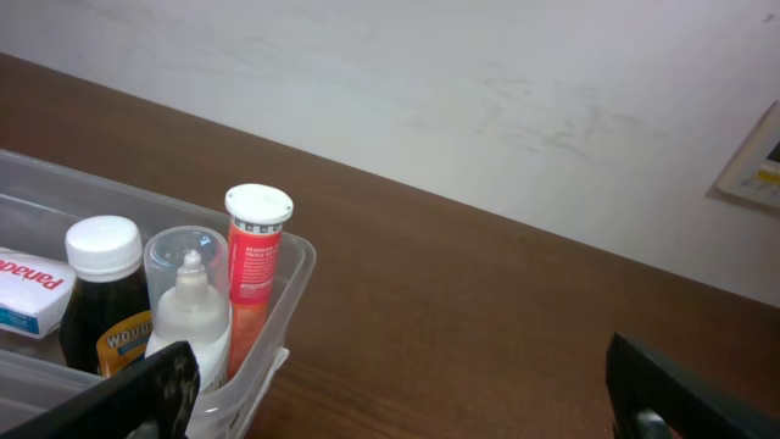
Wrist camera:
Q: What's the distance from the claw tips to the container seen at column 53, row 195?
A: 287mm.
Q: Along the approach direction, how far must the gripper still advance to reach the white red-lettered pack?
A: 145mm.
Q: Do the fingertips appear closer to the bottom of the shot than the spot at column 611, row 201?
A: Yes.
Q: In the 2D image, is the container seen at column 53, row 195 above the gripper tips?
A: Yes.
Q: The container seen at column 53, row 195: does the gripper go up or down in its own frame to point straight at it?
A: Down.
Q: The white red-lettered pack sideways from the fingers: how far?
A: Left: 232mm.
